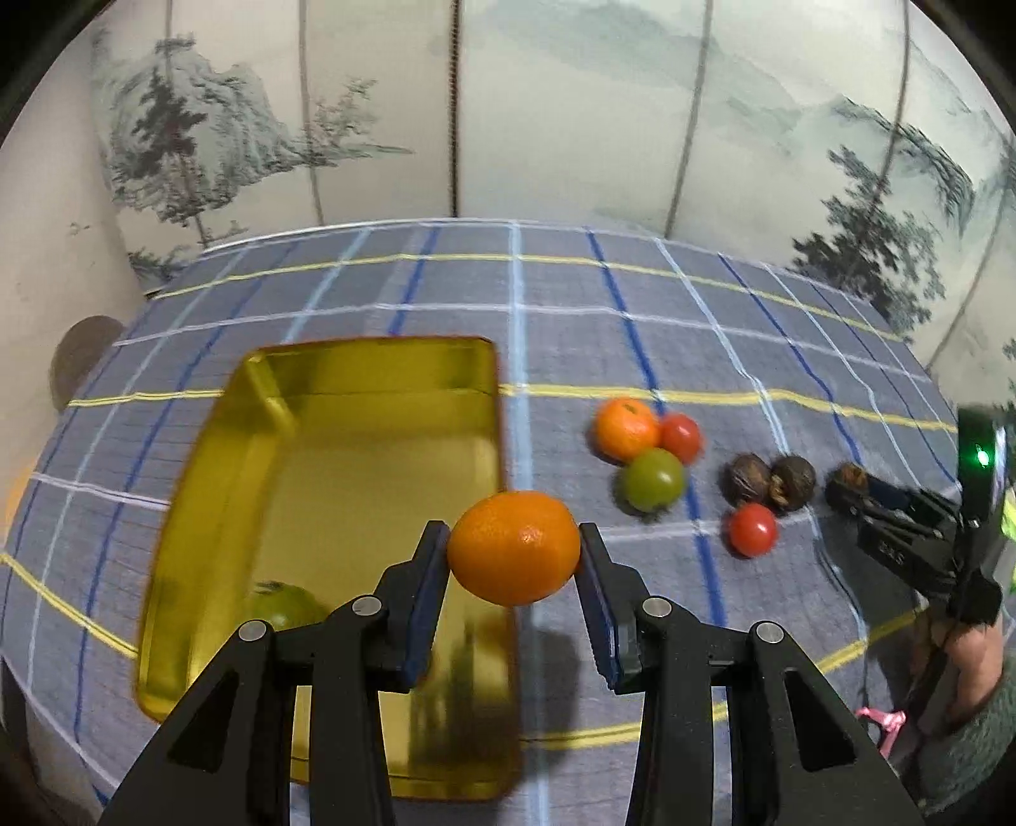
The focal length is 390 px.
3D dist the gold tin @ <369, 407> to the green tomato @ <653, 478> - 18.6 cm
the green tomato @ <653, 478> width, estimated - 3.7 cm
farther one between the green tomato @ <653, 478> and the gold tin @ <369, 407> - the gold tin
